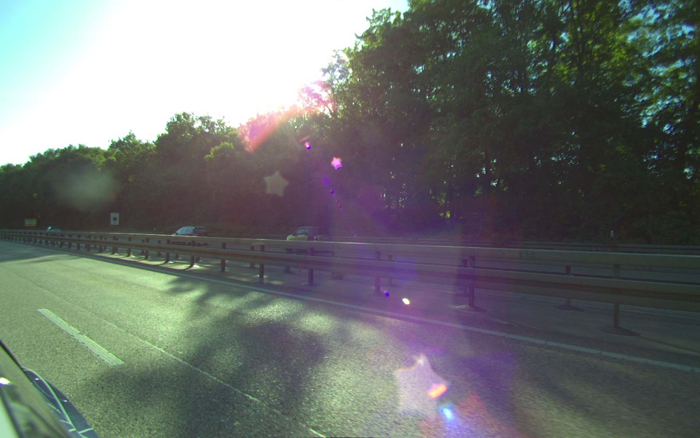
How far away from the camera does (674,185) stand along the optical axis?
17.3 metres

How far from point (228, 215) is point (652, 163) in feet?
122

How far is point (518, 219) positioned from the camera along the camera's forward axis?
71.1 ft

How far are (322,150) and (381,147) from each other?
8.02 metres

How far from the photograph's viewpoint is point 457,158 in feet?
73.5

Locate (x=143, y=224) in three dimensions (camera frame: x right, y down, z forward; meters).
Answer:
(-30.25, 1.03, 54.81)

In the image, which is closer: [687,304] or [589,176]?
[687,304]

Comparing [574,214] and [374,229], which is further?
[374,229]

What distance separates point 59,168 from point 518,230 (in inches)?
3611

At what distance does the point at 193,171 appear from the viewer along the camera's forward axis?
1990 inches

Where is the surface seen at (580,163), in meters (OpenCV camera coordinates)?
(15.20, -3.37, 23.39)

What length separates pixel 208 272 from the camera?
1192cm

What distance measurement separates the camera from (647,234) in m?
17.2

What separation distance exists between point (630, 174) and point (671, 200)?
2.40 meters

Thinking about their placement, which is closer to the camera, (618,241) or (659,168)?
(618,241)

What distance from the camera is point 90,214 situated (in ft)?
220

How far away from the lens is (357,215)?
31.7 meters

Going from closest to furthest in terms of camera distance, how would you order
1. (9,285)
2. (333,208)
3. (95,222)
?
(9,285), (333,208), (95,222)

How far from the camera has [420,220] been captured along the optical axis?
26.0 meters

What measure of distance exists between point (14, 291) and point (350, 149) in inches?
789

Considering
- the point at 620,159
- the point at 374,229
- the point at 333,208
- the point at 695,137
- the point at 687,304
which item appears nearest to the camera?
the point at 687,304

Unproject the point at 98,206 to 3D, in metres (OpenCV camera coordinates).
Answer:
(-41.14, -1.92, 60.85)

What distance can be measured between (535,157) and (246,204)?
32378 millimetres
